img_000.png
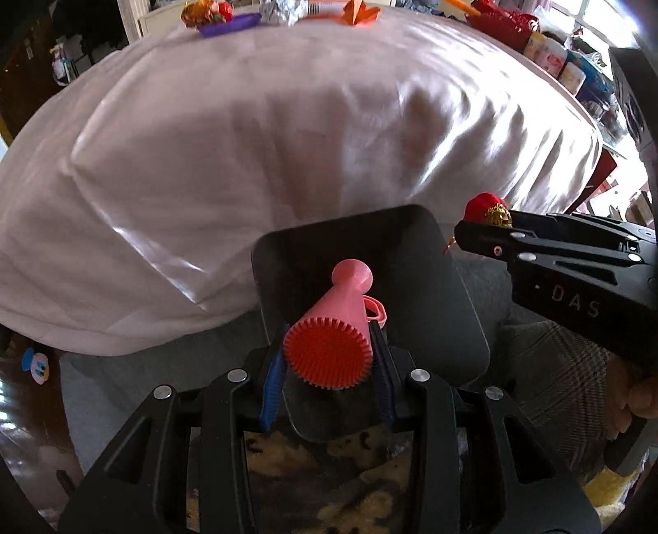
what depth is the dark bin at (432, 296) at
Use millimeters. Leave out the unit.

220

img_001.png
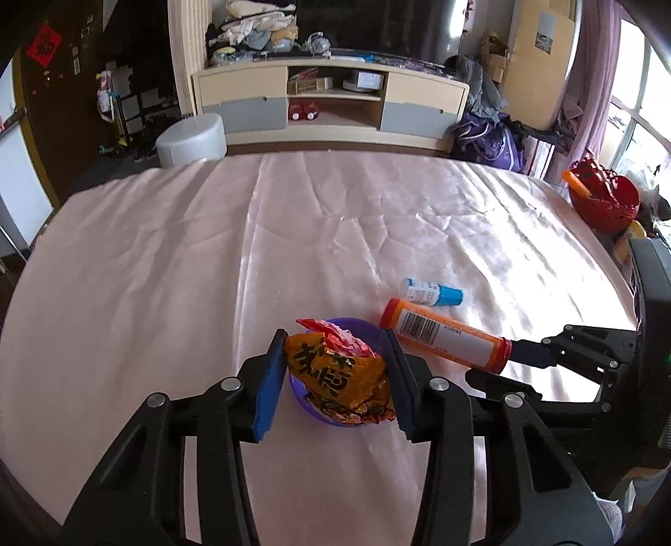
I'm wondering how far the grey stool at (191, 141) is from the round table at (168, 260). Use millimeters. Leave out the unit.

842

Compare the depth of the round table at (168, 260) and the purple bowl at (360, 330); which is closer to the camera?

purple bowl

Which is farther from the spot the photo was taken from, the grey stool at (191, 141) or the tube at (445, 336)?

grey stool

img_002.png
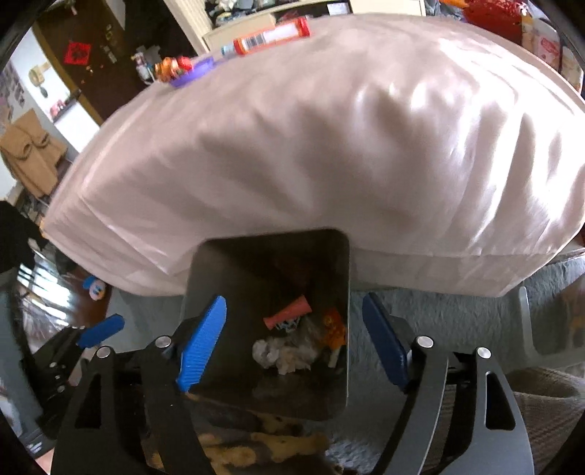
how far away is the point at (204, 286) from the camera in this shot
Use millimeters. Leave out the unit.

274

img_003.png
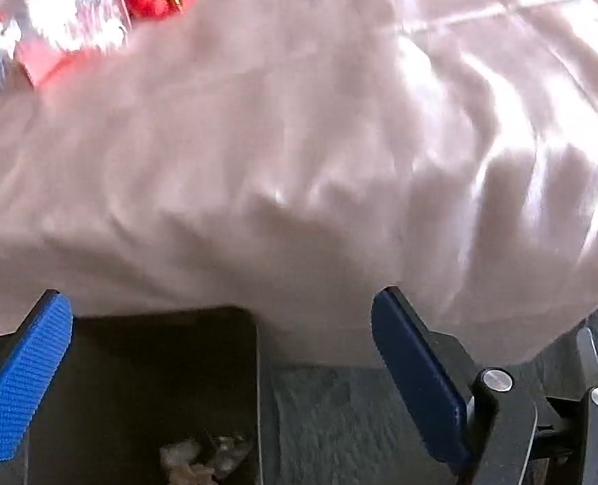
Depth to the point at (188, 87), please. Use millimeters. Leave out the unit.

205

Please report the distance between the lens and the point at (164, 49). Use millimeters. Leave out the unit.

227

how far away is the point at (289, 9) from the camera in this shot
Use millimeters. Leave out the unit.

229

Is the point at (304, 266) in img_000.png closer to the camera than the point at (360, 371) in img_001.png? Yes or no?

no

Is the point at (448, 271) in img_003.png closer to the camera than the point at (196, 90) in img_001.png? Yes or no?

yes

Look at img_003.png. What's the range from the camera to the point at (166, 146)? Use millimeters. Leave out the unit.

186

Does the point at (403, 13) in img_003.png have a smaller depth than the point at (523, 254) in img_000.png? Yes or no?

no

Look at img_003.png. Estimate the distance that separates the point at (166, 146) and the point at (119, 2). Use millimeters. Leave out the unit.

123

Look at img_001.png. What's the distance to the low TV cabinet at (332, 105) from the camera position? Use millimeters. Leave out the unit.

1359

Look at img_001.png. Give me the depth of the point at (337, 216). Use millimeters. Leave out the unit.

271

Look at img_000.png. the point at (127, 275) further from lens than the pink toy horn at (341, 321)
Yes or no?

yes

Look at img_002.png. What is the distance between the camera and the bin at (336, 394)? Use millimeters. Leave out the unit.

160

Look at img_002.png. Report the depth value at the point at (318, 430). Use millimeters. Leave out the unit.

298

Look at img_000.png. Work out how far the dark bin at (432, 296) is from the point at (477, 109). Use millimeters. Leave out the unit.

164

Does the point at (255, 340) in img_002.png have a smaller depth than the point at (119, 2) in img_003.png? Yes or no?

no

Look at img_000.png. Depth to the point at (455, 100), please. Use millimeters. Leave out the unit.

120

